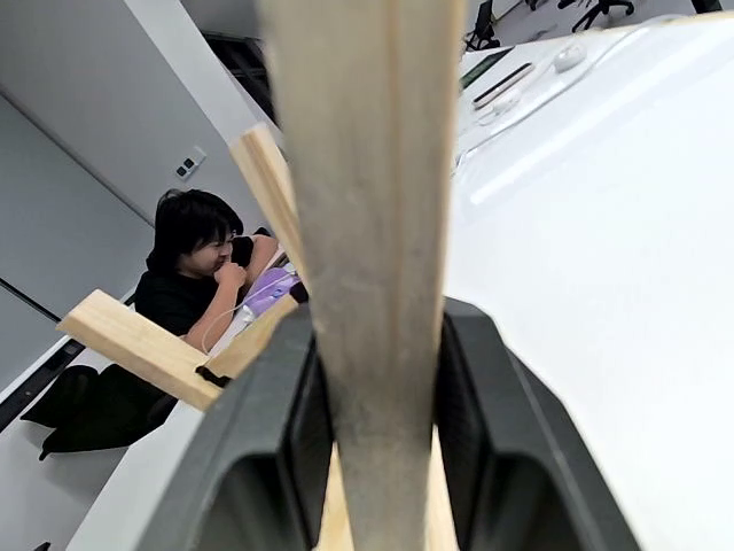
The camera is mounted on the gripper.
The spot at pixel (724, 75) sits 338 mm from the camera.
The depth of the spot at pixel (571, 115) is 506 mm.
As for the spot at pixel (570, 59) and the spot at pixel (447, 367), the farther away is the spot at pixel (570, 59).
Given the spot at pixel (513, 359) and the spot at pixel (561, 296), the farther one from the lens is the spot at pixel (561, 296).
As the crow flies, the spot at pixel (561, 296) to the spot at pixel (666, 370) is 95 mm.
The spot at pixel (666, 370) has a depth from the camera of 193 mm.
